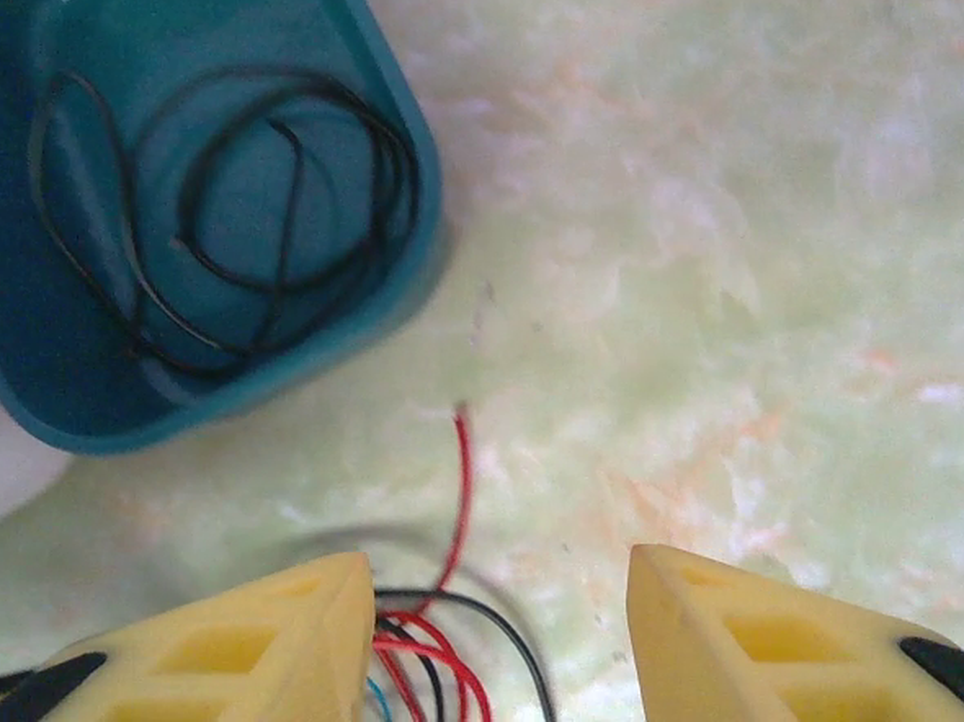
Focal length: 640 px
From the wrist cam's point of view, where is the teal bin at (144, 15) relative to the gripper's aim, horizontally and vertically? left: 6.3 inches, up: 3.3 inches
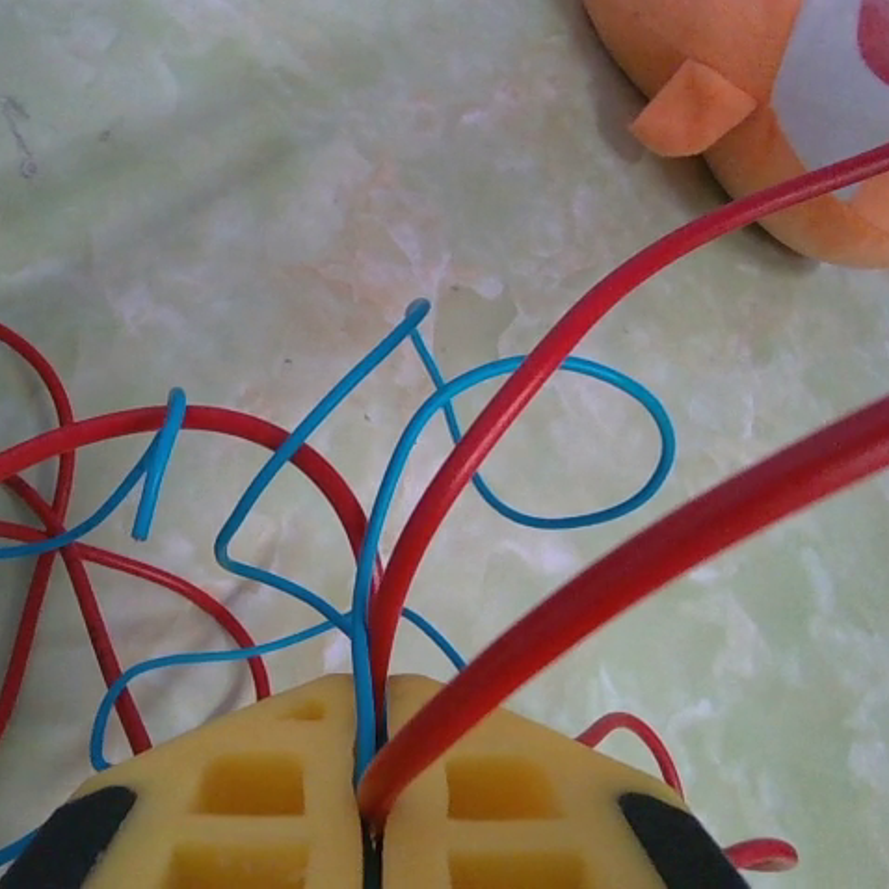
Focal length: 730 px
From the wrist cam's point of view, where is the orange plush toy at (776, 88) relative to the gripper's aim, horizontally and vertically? right: 6.1 inches, up: 2.2 inches
